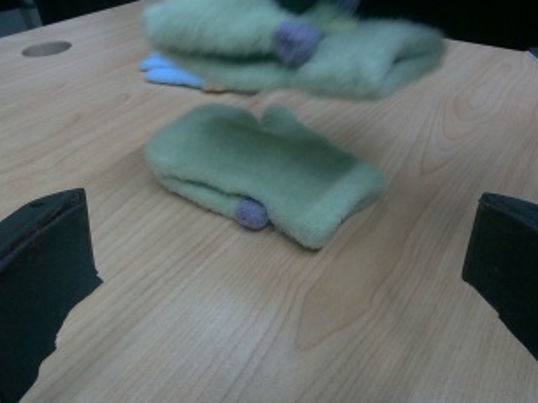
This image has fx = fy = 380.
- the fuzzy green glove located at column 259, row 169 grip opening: 4.1in.
